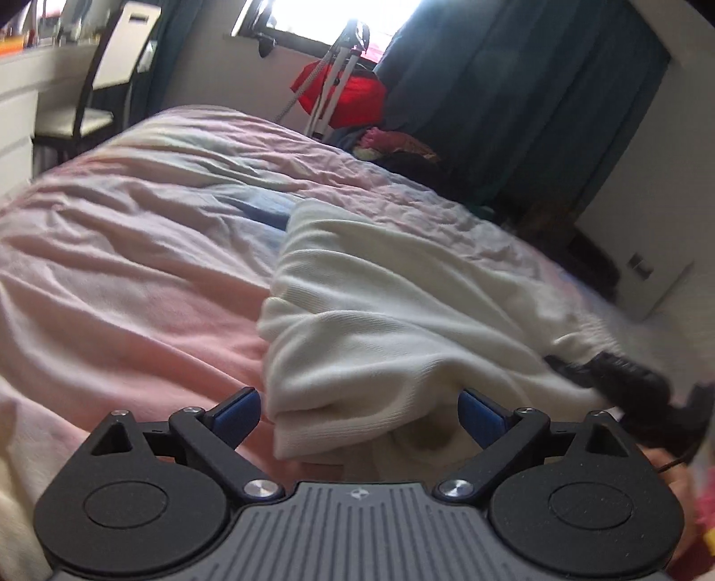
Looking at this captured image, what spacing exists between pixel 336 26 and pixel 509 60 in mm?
962

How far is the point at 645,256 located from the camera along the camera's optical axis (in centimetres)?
136.8

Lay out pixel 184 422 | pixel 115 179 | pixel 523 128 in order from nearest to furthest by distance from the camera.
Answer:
pixel 184 422 → pixel 115 179 → pixel 523 128

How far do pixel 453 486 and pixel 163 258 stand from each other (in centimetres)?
27.7

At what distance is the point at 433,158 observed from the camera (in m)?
1.409

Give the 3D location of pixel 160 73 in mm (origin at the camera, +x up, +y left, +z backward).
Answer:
(1307, 1105, -1219)

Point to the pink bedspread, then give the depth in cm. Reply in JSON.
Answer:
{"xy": [134, 268], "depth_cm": 22.3}

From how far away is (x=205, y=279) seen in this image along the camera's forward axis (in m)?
0.261

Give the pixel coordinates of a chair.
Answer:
(119,56)

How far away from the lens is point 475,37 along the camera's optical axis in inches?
47.69

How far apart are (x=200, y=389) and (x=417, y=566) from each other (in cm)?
18.9

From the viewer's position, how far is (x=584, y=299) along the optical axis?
849 millimetres

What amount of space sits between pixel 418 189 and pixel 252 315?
63.8 cm

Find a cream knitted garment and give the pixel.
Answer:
(380, 304)

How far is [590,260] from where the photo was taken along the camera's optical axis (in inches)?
65.08

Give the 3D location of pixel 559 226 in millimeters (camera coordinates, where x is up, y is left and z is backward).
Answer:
(492, -1148, -1653)

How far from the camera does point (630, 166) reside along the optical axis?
1516 millimetres

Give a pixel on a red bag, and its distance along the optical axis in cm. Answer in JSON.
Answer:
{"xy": [344, 94], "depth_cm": 120.6}

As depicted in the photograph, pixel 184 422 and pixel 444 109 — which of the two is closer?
pixel 184 422

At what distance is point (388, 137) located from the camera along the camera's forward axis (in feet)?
4.613

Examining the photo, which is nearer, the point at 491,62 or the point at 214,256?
the point at 214,256

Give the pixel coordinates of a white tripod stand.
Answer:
(339, 71)
